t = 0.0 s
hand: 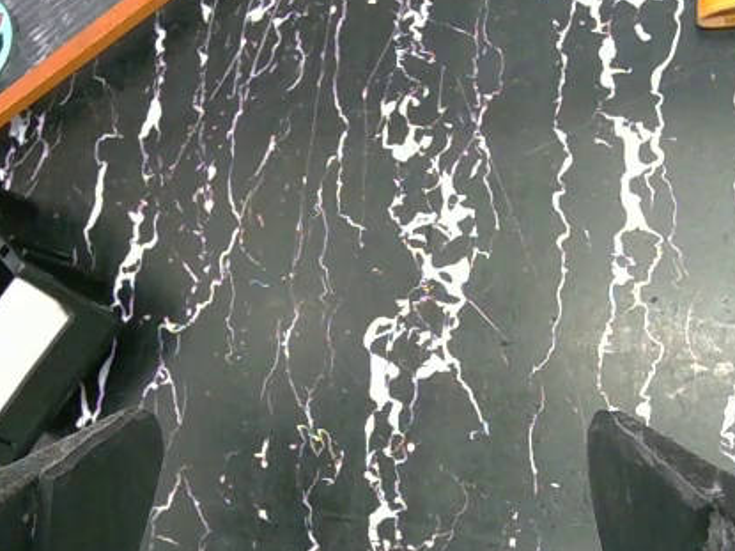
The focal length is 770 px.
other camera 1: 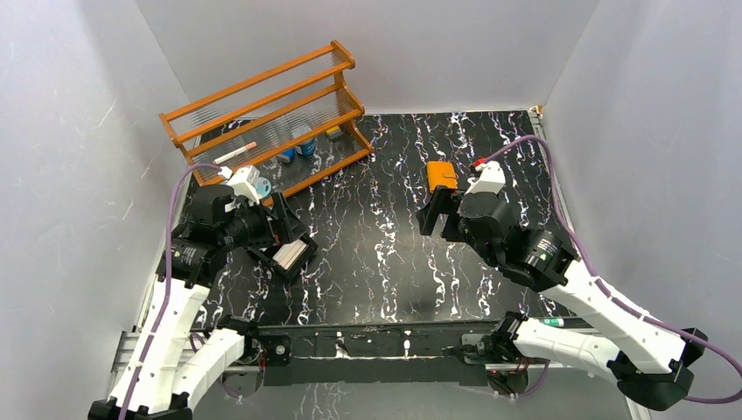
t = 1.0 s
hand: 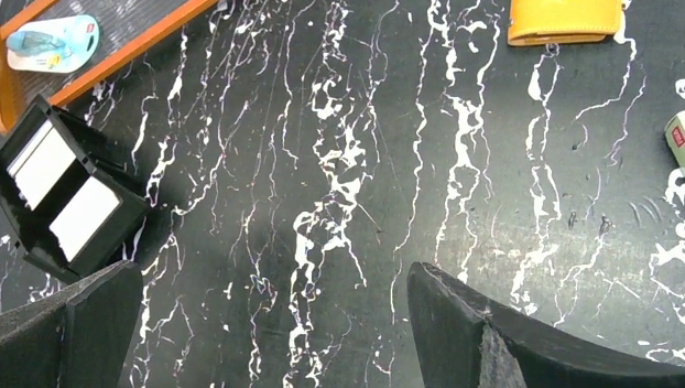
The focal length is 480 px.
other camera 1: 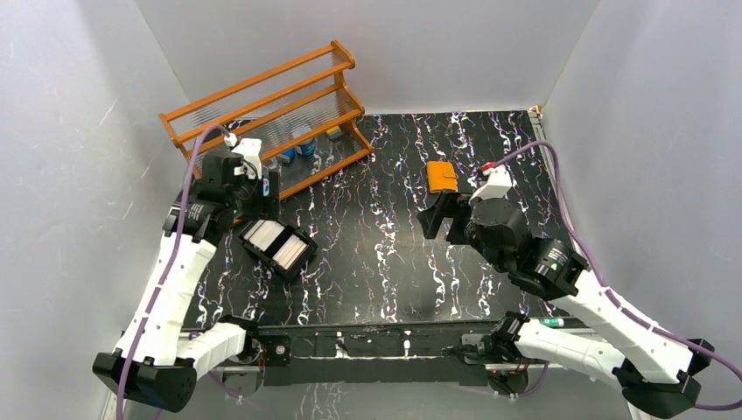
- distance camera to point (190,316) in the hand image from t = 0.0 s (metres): 0.488
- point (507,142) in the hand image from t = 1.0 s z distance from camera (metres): 0.405
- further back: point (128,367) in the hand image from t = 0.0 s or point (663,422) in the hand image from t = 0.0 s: point (128,367) in the hand image from t = 0.0 s
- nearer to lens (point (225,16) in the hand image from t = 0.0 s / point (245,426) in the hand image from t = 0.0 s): point (245,426) in the hand image from t = 0.0 s
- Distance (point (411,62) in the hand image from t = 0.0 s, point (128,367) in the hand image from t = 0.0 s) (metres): 0.260
